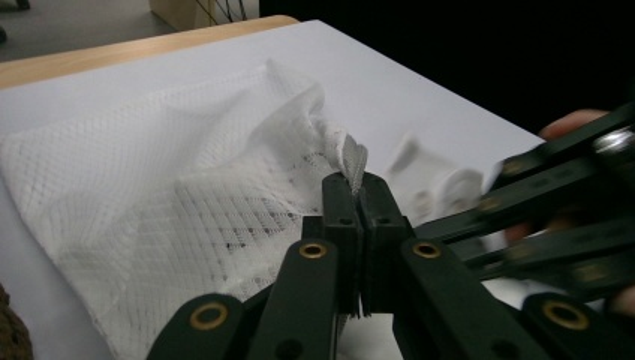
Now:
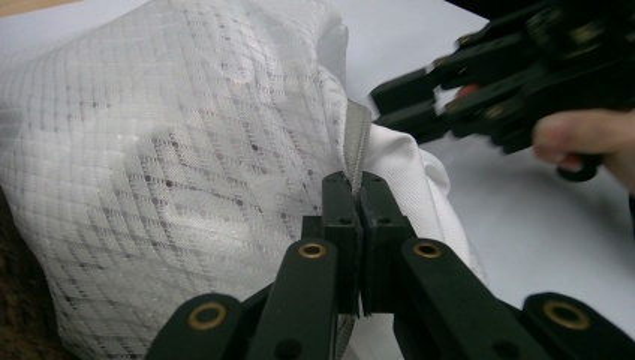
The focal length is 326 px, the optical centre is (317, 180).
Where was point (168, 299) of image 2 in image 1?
out of view
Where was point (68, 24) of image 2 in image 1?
[71, 97]
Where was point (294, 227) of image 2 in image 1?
hidden
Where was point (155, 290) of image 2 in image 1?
out of view
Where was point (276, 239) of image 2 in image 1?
hidden
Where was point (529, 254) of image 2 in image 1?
hidden
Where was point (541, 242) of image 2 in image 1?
hidden
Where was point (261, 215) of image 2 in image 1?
hidden
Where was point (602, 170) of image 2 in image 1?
hidden
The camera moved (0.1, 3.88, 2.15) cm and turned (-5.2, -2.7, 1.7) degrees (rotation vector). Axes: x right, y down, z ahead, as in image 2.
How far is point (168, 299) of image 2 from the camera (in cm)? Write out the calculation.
Same point in image 1: out of view, so can't triangulate
Depth ≈ 12.6 cm
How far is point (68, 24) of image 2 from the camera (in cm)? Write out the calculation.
Same point in image 1: (71, 97)
Lens distortion: small
With the camera's turn undone = (71, 97) rotated by (5.2, 2.7, -1.7) degrees = (86, 75)
Shift in y = 75 − 24 = 51 px
Pixels from centre = 75 − 180 = -105 px
Depth = (focal length × move down − pixels from centre × move ahead) ÷ shift = (326 × 3.88 − (-105) × 2.15) ÷ 51 = (1264.88 − (-225.75)) ÷ 51 = 1490.63 ÷ 51 = 29.2 cm
